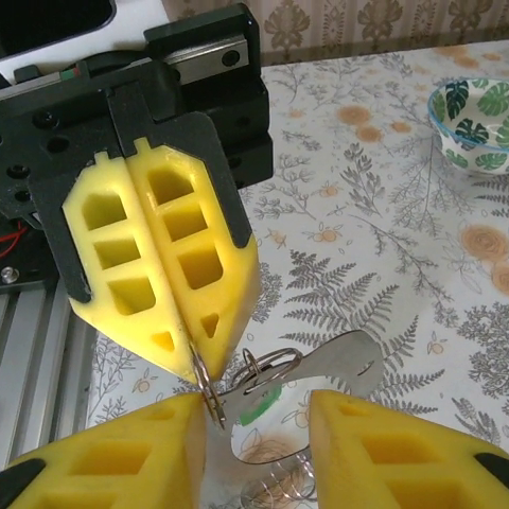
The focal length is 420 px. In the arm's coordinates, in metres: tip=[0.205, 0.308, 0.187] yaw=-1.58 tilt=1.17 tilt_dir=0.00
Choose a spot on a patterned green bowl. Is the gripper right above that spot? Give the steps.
Patterned green bowl: at (498, 122)
Going straight down, the gripper lands: below the picture
Gap right in the picture ~ 0.251 m
Gap up in the picture ~ 0.340 m
Picture right, in the arm's axes = (cos(yaw), sin(yaw)) = (cos(-1.58), sin(-1.58)) = (-0.009, -1.000)
Picture up, in the arm's axes = (-sin(yaw), cos(yaw)) = (1.000, -0.009)
Move = gap right * picture right + gap up * picture up = 0.251 * (-0.009, -1.000) + 0.340 * (1.000, -0.009) = (0.338, -0.254) m
New position = tip + move = (0.205, 0.308) + (0.338, -0.254) = (0.543, 0.054) m
Distance to move = sqrt(0.338**2 + (-0.254)**2) = 0.423 m
Lined up (within 0.02 m)? 0.423 >= 0.02, so no
